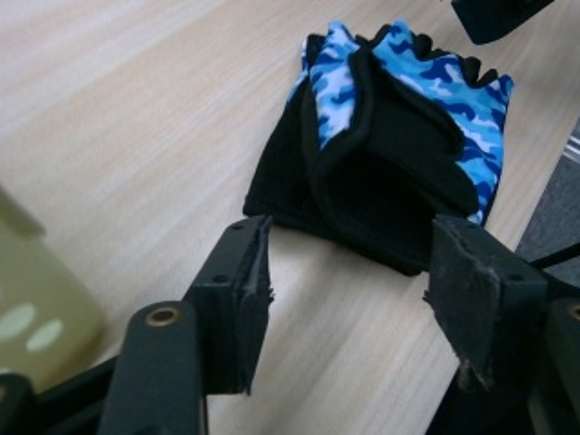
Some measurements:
Q: depth from camera for the surface at (x=42, y=154)
A: 16.2 cm
Q: What's the camera's distance to the surface at (x=492, y=19)?
A: 14.5 cm
Q: Which sits further from the lens, the surface at (x=125, y=174) or the surface at (x=347, y=96)?
A: the surface at (x=125, y=174)
Q: the depth at the surface at (x=428, y=118)?
A: 14.3 cm
Q: How far into the scene is the surface at (x=106, y=203), counting from the camera?
A: 15.3 cm
